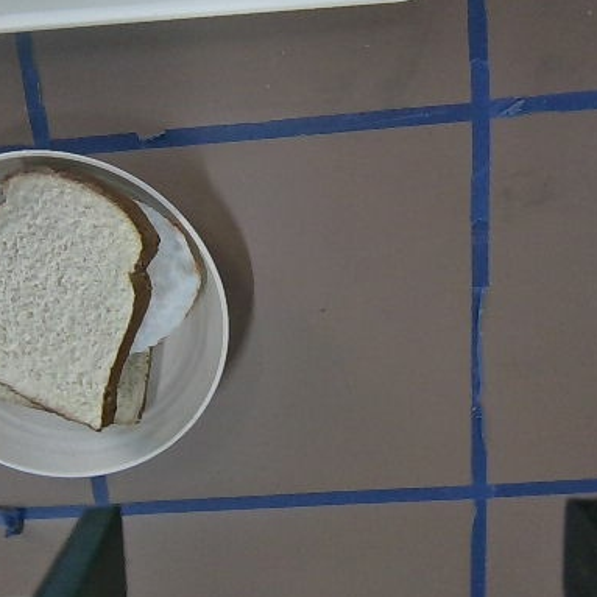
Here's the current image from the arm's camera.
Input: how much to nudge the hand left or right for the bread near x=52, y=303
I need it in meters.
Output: left 0.138
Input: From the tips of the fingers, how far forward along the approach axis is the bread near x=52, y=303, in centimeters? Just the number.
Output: 23.1
